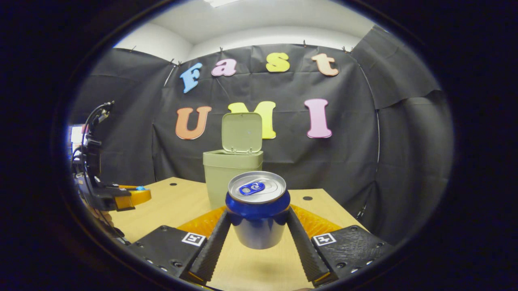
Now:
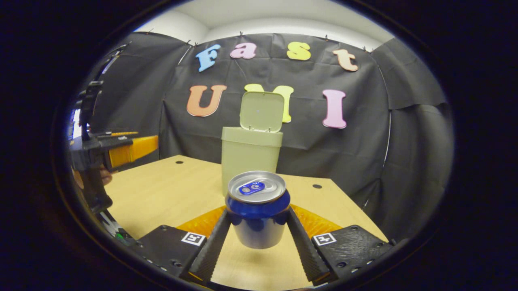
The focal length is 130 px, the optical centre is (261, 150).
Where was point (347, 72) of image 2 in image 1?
[328, 77]
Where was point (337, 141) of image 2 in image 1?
[324, 151]
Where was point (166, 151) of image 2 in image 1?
[160, 174]
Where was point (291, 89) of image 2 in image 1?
[273, 104]
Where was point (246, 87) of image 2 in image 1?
[229, 107]
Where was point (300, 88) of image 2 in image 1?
[282, 101]
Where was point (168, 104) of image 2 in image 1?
[158, 128]
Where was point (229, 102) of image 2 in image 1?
[215, 124]
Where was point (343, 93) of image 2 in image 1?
[325, 101]
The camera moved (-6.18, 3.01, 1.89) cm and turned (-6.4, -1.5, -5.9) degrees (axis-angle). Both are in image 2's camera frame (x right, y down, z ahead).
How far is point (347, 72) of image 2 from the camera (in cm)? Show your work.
In image 1: (328, 77)
Lens distortion: too large to triangulate
Depth by eye ~ 62.3 cm
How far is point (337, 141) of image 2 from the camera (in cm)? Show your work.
In image 1: (324, 151)
Lens distortion: too large to triangulate
Depth by eye ~ 73.4 cm
